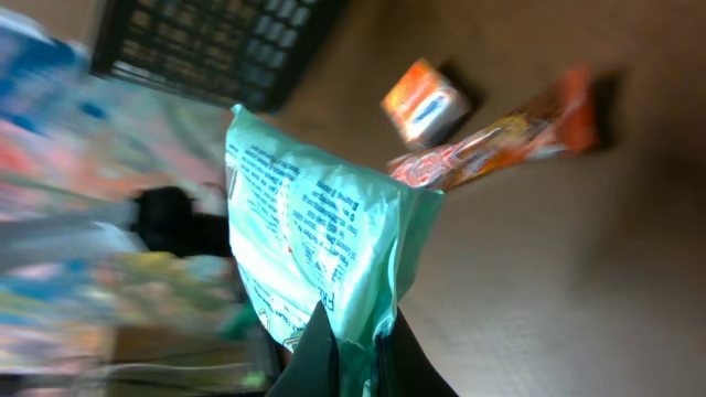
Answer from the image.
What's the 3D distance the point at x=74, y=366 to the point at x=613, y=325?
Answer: 76.3 in
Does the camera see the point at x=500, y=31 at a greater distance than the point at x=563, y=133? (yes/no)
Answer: yes
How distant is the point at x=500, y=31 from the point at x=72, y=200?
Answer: 50.3 in
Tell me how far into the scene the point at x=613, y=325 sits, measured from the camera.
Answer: 7.5 in
